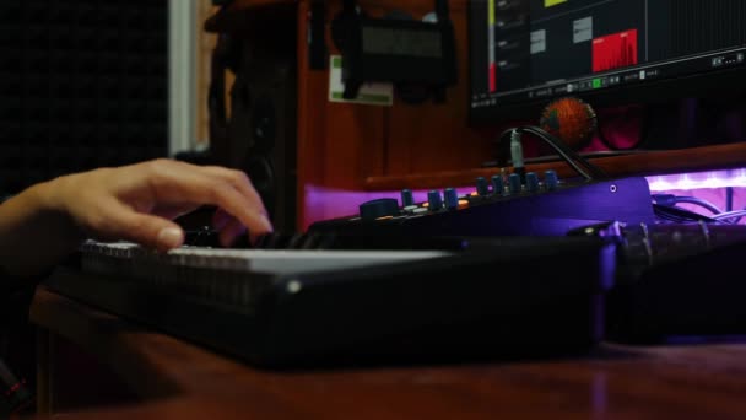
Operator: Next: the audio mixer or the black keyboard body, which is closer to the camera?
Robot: the black keyboard body
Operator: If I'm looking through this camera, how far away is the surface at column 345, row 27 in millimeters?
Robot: 1417 millimetres
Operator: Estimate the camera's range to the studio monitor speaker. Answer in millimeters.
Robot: 1546 millimetres
